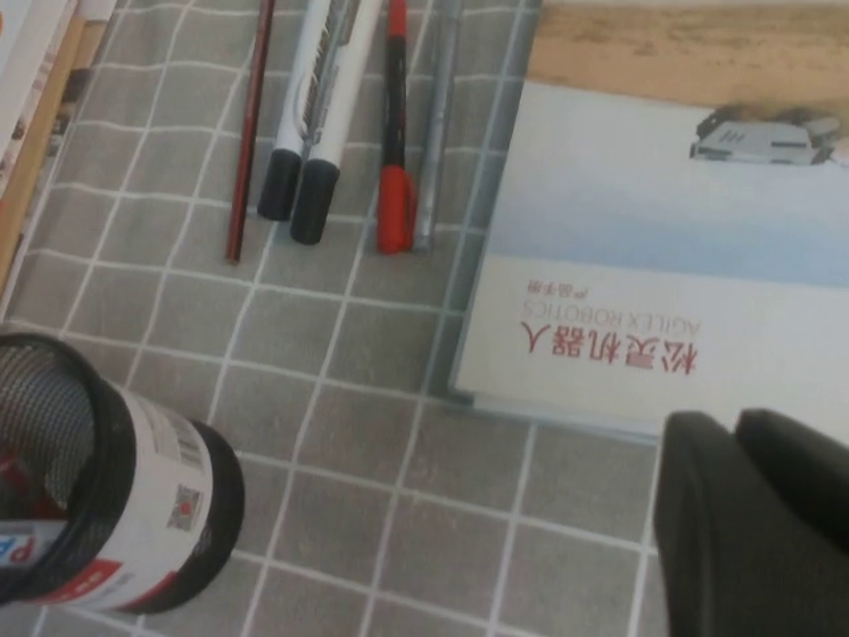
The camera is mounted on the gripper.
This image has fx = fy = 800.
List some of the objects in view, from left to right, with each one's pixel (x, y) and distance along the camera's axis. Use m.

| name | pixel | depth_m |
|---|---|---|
| black mesh pen holder | [149, 499] | 0.280 |
| white marker with black cap | [276, 201] | 0.379 |
| white marker with black cap | [321, 170] | 0.376 |
| red and black marker | [395, 214] | 0.356 |
| gray pen | [447, 45] | 0.389 |
| white book | [669, 232] | 0.306 |

